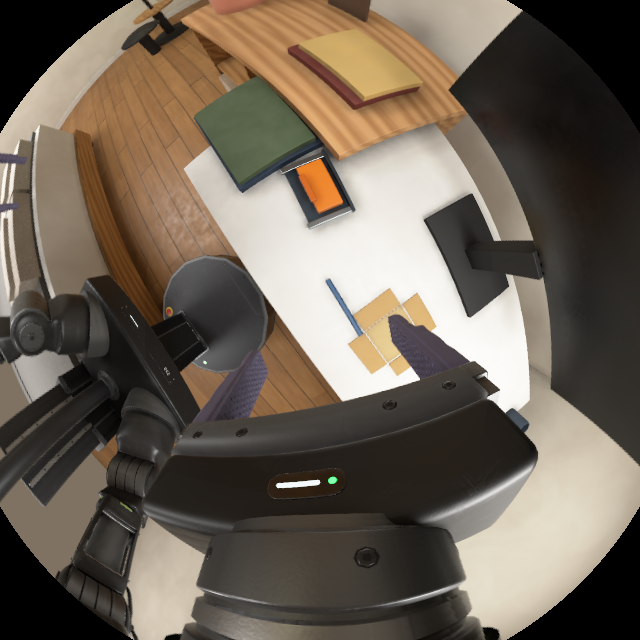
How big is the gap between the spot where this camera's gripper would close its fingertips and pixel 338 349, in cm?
31.7

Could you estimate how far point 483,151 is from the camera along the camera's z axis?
607 mm

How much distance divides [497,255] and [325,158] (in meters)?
0.382

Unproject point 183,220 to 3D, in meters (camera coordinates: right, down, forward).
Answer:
(-0.814, -0.593, 1.067)

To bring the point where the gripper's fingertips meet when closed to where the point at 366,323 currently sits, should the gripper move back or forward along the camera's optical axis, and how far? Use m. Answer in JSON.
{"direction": "forward", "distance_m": 0.290}

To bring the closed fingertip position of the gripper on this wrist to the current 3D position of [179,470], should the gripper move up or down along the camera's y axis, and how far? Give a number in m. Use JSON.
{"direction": "down", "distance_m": 0.026}

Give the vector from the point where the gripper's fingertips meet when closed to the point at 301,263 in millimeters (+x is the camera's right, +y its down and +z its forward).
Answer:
(-43, -138, 262)

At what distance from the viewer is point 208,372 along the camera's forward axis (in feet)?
4.352

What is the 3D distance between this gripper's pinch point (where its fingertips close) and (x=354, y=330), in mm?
308

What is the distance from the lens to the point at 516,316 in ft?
1.546

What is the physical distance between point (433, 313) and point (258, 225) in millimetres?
434

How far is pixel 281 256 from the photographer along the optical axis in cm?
44.3

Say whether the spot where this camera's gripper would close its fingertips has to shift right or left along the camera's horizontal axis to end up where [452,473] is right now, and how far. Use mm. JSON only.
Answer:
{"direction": "right", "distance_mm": 23}

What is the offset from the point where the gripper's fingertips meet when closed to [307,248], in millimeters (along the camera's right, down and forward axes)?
(-30, -167, 254)

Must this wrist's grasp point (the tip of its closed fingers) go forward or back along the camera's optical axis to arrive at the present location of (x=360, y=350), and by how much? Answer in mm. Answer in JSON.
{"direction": "forward", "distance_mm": 307}

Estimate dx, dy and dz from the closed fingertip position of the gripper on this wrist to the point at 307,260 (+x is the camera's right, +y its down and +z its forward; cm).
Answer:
(-3.0, -14.4, 26.0)

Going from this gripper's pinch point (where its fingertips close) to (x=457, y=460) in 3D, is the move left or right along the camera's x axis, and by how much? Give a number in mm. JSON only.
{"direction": "right", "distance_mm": 25}

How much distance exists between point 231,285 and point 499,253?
95.2 cm

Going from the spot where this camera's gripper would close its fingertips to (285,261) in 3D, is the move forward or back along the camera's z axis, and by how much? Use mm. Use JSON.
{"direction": "forward", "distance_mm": 261}

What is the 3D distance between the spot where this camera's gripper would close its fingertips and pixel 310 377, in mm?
1185
